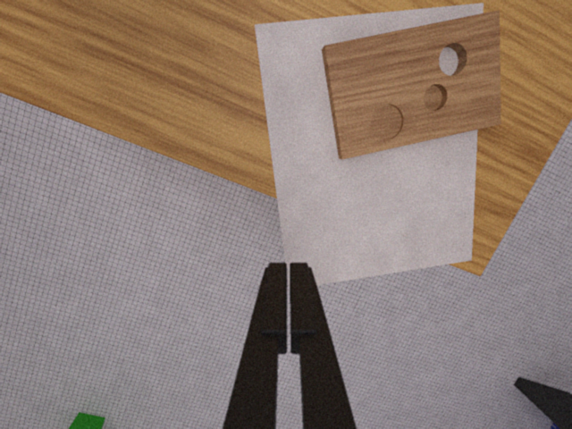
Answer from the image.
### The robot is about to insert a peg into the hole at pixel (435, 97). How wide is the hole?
3 cm

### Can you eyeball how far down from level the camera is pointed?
75 degrees

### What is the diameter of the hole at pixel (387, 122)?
4 cm

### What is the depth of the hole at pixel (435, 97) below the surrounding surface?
1 cm

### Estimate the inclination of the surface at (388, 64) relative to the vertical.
90 degrees

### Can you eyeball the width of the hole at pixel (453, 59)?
4 cm

